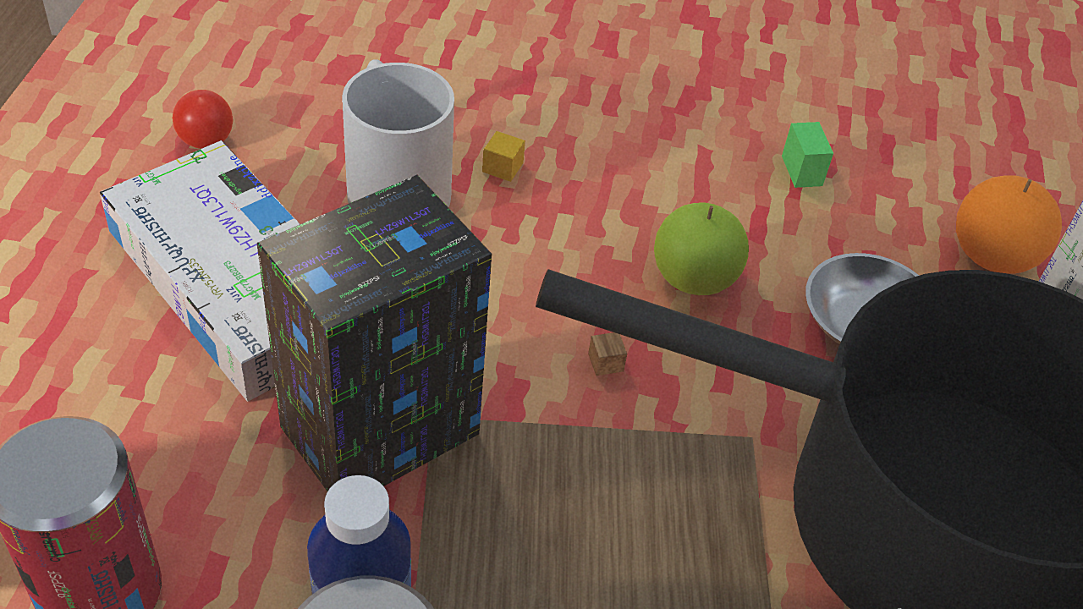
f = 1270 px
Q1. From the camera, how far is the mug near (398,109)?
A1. 90.4cm.

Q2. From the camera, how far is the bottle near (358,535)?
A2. 59.0cm.

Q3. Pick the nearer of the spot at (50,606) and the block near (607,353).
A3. The spot at (50,606).

